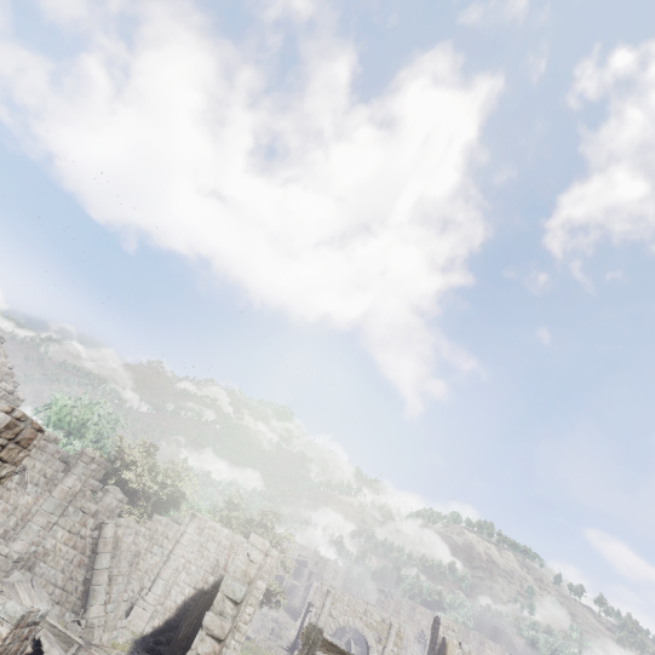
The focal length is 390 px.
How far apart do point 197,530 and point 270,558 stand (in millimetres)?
6913

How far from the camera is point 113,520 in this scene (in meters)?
17.6

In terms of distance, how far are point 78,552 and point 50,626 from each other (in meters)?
4.38

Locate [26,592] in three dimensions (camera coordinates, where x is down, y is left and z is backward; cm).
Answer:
(995, 1132, -1363)

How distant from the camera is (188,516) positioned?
22.4 m

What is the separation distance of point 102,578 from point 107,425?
69.9 ft

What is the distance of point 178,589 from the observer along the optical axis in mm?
20632

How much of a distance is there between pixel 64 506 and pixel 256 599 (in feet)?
32.9

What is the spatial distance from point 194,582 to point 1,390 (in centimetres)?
1720

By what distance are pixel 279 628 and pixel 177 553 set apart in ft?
142

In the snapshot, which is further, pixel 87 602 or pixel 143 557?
pixel 143 557

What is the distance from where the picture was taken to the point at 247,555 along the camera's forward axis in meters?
12.9

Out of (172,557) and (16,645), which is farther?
(172,557)

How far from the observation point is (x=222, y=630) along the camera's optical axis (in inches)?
410

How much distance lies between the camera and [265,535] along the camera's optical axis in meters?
28.1

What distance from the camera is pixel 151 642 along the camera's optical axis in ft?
57.4

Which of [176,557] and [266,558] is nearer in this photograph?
[266,558]

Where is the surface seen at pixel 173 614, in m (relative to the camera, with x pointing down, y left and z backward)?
(15.46, 8.34, -20.00)

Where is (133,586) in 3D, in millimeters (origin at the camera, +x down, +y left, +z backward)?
(14307, 10739, -20397)

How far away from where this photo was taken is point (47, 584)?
16.1m

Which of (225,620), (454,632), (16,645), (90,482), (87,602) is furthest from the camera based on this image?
(454,632)

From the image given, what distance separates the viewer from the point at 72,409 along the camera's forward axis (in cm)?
3292

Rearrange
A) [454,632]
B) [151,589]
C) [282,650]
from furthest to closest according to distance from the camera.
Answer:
[282,650] > [454,632] > [151,589]
